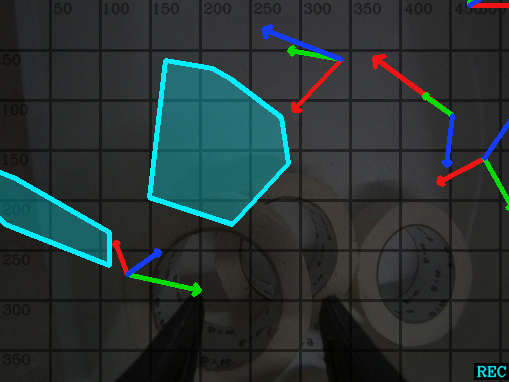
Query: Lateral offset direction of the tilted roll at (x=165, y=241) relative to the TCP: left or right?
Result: left
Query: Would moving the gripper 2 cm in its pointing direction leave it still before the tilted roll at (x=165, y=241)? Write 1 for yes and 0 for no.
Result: 1
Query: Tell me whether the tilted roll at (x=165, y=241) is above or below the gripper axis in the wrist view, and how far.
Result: 0.4 cm up
